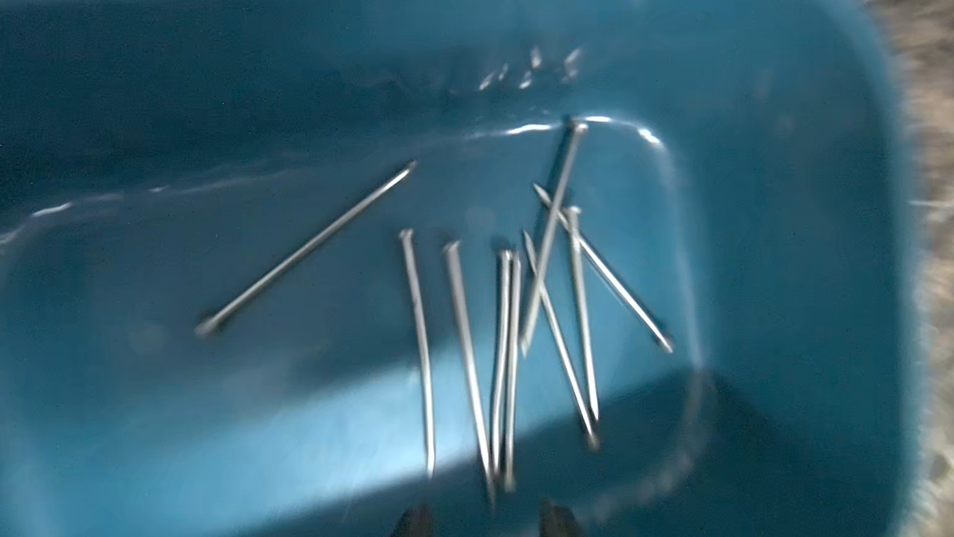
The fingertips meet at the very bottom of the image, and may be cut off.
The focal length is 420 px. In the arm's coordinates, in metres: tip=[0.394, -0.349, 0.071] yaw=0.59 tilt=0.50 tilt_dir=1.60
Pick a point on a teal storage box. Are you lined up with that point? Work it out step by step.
Teal storage box: at (804, 201)
Spot straight below the gripper: (450, 445)
Error right in the picture ≈ 0.089 m
Error up in the picture ≈ 0.072 m
Picture right, in the arm's axes = (cos(yaw), sin(yaw)) = (cos(0.59), sin(0.59)) = (0.831, 0.556)
Picture up, in the arm's axes = (-sin(yaw), cos(yaw)) = (-0.556, 0.831)
Move = error right × picture right + error up × picture up = 0.089 × (0.831, 0.556) + 0.072 × (-0.556, 0.831) = (0.034, 0.109) m
Goal = tip + move = (0.394, -0.349) + (0.034, 0.109) = (0.428, -0.240) m
Distance to move = √(0.034² + 0.109²) = 0.114 m
Lined up (within 0.02 m)? 0.114 ≥ 0.02, so no
